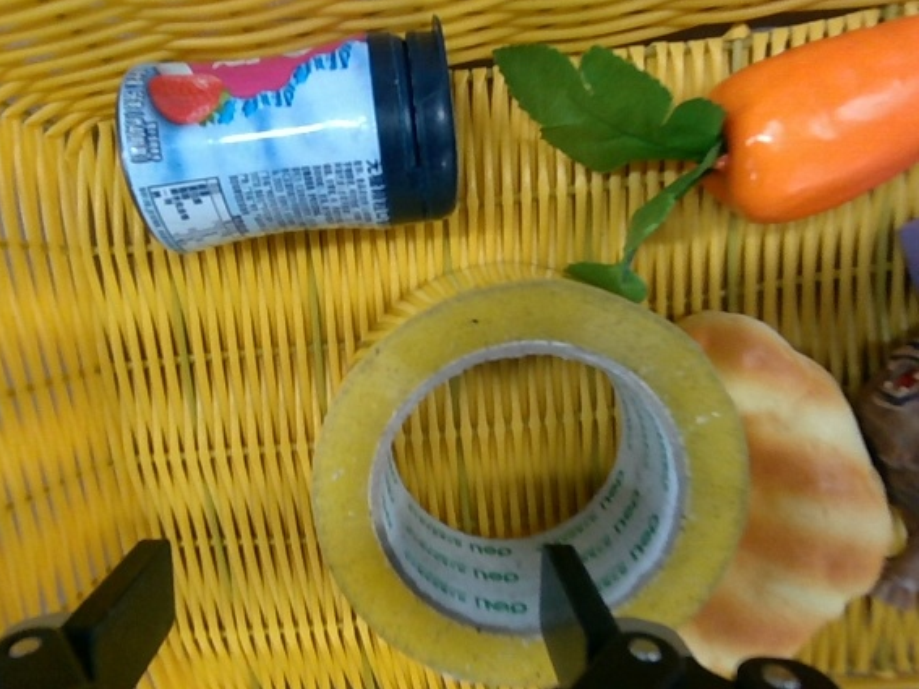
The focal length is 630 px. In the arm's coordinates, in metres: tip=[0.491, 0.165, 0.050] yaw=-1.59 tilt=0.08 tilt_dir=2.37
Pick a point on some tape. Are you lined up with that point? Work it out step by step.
Tape: pixel (449, 594)
Spot straight below the gripper: (363, 555)
Offset right in the image ~ 0.022 m
Offset up in the image ~ -0.017 m
Image right, in the arm's axes = (cos(yaw), sin(yaw)) = (cos(-1.59), sin(-1.59)) = (-0.019, -1.000)
Image up, in the arm's axes = (-sin(yaw), cos(yaw)) = (1.000, -0.019)
Move = offset right * image right + offset up * image up = 0.022 * (-0.019, -1.000) + (-0.017) * (1.000, -0.019) = (-0.017, -0.022) m
Target = tip + move = (0.491, 0.165) + (-0.017, -0.022) = (0.474, 0.143) m
Length of the move = sqrt((-0.017)**2 + (-0.022)**2) = 0.028 m
Lined up (within 0.02 m)? 0.028 >= 0.02, so no
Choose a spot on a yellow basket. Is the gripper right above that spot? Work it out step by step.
Yellow basket: pixel (106, 391)
Spot straight below the gripper: (363, 555)
Offset right in the image ~ -0.092 m
Offset up in the image ~ 0.032 m
Image right, in the arm's axes = (cos(yaw), sin(yaw)) = (cos(-1.59), sin(-1.59)) = (-0.019, -1.000)
Image up, in the arm's axes = (-sin(yaw), cos(yaw)) = (1.000, -0.019)
Move = offset right * image right + offset up * image up = -0.092 * (-0.019, -1.000) + 0.032 * (1.000, -0.019) = (0.034, 0.091) m
Target = tip + move = (0.491, 0.165) + (0.034, 0.091) = (0.525, 0.256) m
Length of the move = sqrt(0.034**2 + 0.091**2) = 0.097 m
Lined up (within 0.02 m)? 0.097 >= 0.02, so no
